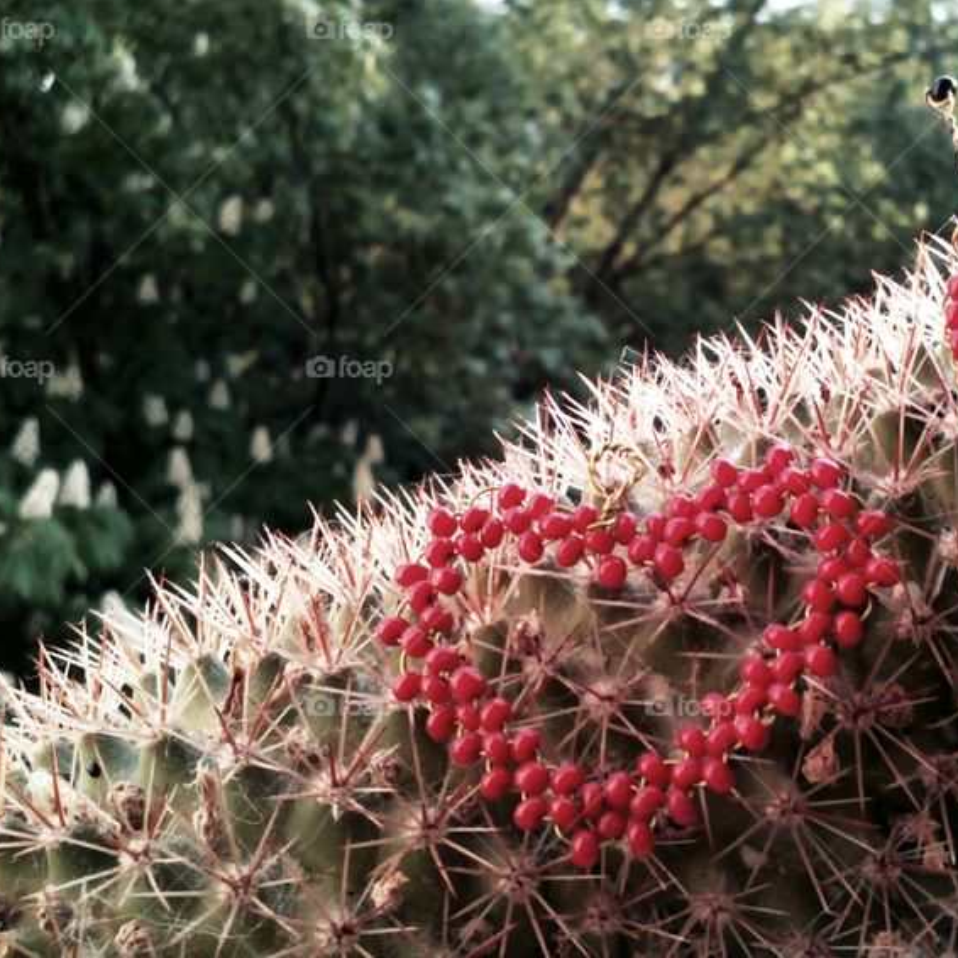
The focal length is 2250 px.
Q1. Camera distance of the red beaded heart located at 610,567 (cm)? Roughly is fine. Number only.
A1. 23

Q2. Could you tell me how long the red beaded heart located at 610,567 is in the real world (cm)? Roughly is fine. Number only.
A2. 5

